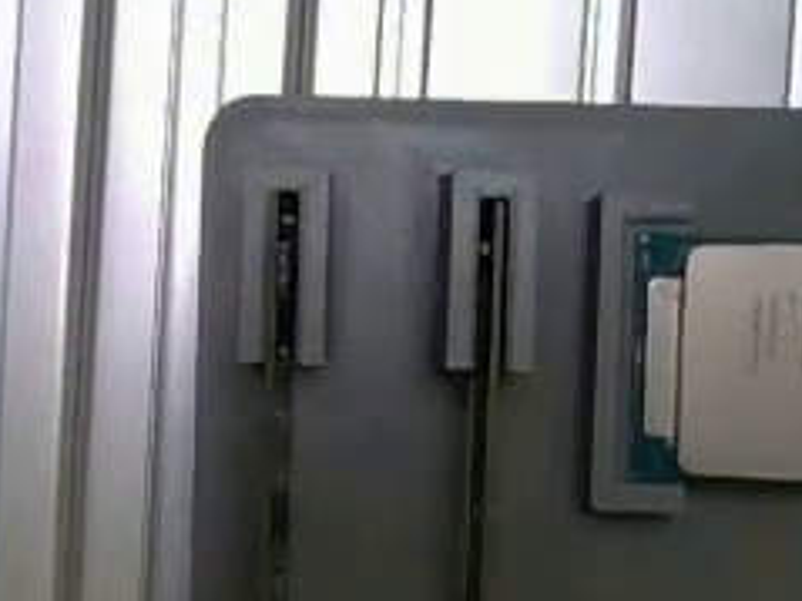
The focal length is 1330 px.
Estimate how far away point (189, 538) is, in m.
0.262
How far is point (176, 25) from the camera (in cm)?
26.1
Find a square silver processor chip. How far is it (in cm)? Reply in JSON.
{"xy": [790, 327], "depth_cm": 23.5}
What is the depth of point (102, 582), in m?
0.263
